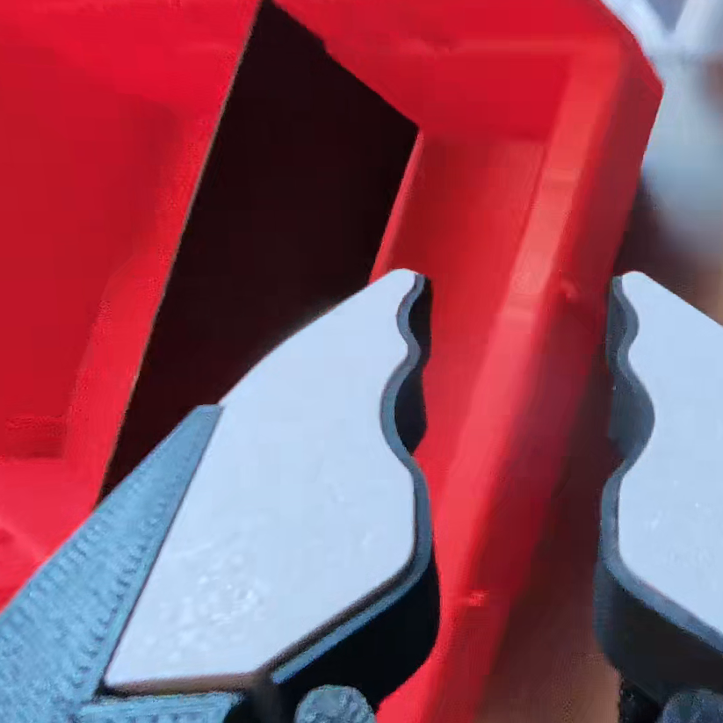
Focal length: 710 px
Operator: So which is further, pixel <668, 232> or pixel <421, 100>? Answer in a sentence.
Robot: Between pixel <668, 232> and pixel <421, 100>, the more distant from the lens is pixel <421, 100>.
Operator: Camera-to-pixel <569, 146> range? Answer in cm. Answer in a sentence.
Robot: The camera is separated from pixel <569, 146> by 15.7 centimetres.
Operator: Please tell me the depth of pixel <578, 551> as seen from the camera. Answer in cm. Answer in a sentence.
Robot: Pixel <578, 551> lies at roughly 20.0 centimetres from the camera.
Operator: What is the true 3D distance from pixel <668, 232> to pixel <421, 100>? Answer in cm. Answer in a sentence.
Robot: Measured in 3D, the distance from pixel <668, 232> to pixel <421, 100> is 9.0 centimetres.
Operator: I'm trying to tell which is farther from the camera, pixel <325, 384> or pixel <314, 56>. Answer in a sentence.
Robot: Comparing pixel <325, 384> with pixel <314, 56>, the object at greater depth is pixel <314, 56>.
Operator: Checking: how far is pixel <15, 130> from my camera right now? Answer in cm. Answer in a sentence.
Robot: By my estimate, pixel <15, 130> is 34.5 centimetres from the camera.
